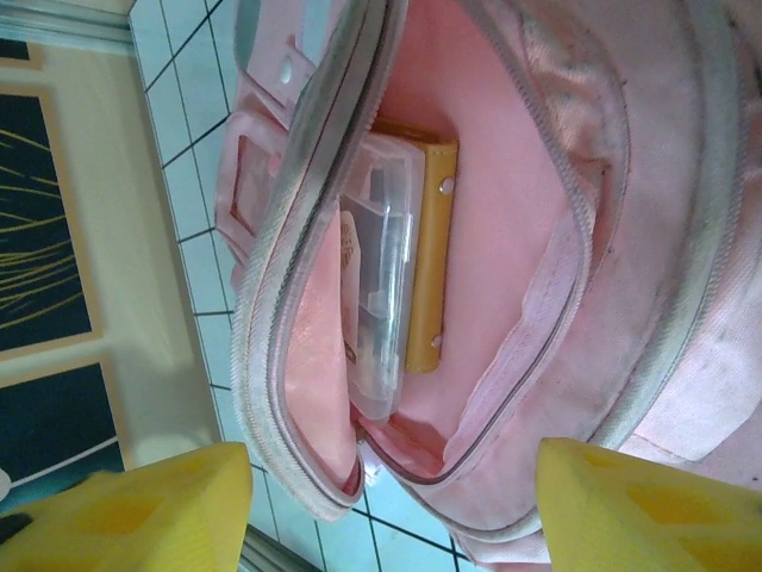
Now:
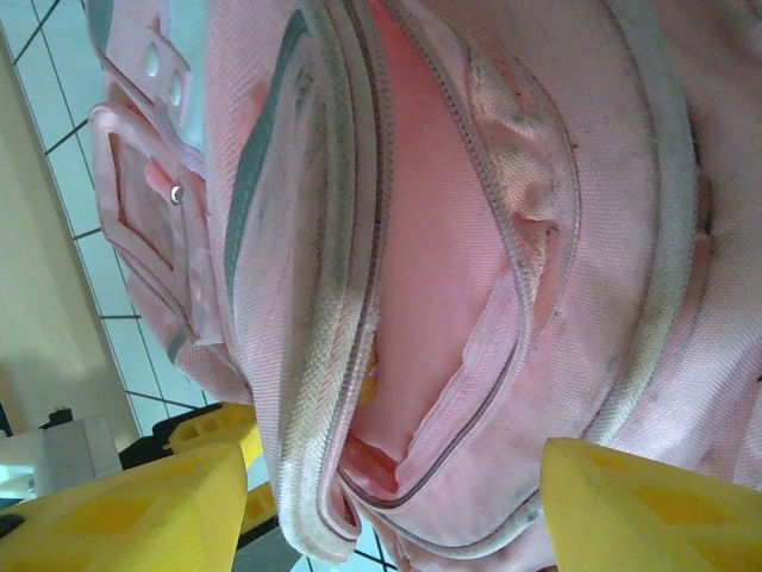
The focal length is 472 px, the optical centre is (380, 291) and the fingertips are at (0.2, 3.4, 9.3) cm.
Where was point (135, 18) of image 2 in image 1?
[274, 38]
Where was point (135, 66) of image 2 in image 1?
[271, 77]
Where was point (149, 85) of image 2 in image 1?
[282, 91]
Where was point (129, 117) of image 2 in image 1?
[262, 120]
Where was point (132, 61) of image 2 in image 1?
[269, 73]
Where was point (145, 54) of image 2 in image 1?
[281, 65]
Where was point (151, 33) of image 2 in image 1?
[287, 48]
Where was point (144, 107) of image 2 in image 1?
[276, 111]
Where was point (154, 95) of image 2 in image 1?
[286, 99]
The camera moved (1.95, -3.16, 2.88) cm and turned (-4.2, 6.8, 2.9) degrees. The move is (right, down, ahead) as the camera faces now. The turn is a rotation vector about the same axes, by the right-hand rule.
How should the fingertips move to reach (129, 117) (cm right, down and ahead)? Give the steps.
Match in image 1: (262, 120)
Lens distortion: small
With the camera's turn undone = (262, 120) rotated by (4.2, -6.8, -2.9) degrees = (186, 80)
Parallax in x = 186 - 129 = 57 px
Pixels from centre = 186 - 380 = -194 px
Depth = (focal length * move right - pixels from centre * move ahead) / parallax = (472 * 1.95 - (-194) * 2.88) / 57 = (920.4 - (-558.72)) / 57 = 1479.12 / 57 = 25.9 cm
Right of the camera ~ -13.9 cm
Down from the camera ~ -9.7 cm
Offset = (right, down, depth) - fingertips = (-13.9, -9.7, 25.9) - (0.2, 3.4, 9.3) = (-14.1, -13.1, 16.6) cm
Between the fingers? no
